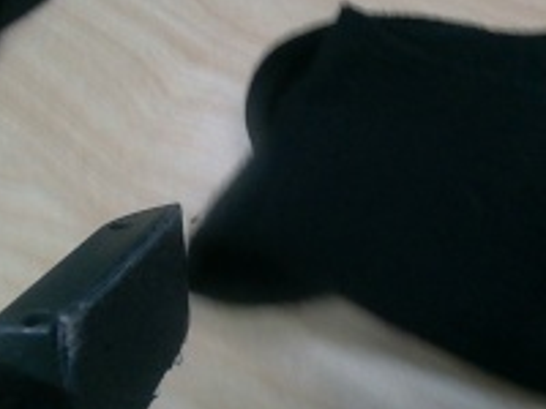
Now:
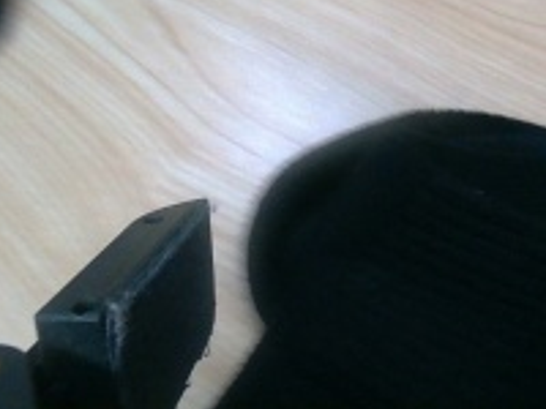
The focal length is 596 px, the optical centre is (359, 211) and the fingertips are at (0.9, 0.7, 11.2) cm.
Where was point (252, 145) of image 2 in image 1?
[248, 51]
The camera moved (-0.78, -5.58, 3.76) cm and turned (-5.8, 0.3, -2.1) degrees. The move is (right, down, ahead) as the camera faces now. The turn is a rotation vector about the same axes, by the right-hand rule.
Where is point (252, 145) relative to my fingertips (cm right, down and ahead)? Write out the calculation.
Match in image 1: (248, 51)
Lens distortion: small
Without the rotation = (248, 51) rotated by (5.8, -0.3, 2.1) degrees = (248, -20)
Shift in y = -20 - 145 = -165 px
Pixels from centre = -20 - 211 = -231 px
Depth = (focal length * move down - pixels from centre * move ahead) / shift = (596 * (-5.58) - (-231) * 3.76) / (-165) = (-3325.68 - (-868.56)) / (-165) = -2457.12 / (-165) = 14.9 cm
Right of the camera = (x - centre x) * depth / focal length = (252 - 359) * 14.9 / 596 = -2.7 cm
Down from the camera = (y - centre y) * depth / focal length = (145 - 211) * 14.9 / 596 = -1.6 cm
Offset = (right, down, depth) - fingertips = (-2.7, -1.6, 14.9) - (0.9, 0.7, 11.2) = (-3.6, -2.3, 3.7) cm
If I closed now, would that point be between the fingertips? no
